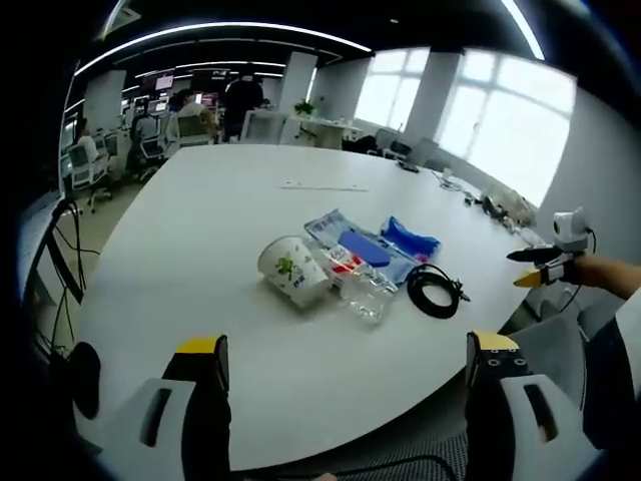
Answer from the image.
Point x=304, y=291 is 43 millimeters above the table.
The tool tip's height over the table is 125 millimeters.
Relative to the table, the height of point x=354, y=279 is 46 millimeters.
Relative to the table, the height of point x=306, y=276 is 55 millimeters.
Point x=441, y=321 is 0 millimeters above the table.
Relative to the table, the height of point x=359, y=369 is 0 millimeters.
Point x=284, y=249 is 64 millimeters above the table.
